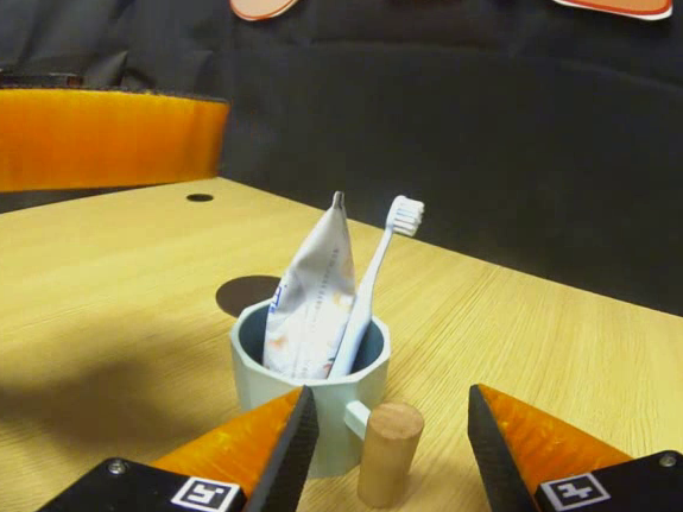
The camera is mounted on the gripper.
By my estimate, point (542, 232) is 43 cm from the camera.
The real-world distance between point (542, 232) and point (429, 130) is approximately 21 cm.
The photo places point (413, 252) at a depth of 48 cm.
The depth of point (646, 16) is 22 cm.
The straight-line distance between point (68, 247) and point (311, 112) is 43 cm.
Checking point (311, 112) against point (429, 130), the farther from the camera turns out to be point (311, 112).
The Euclidean distance from point (646, 16) to point (402, 322) measures 44 cm.
The z-distance from the camera to point (402, 322) is 33 cm.
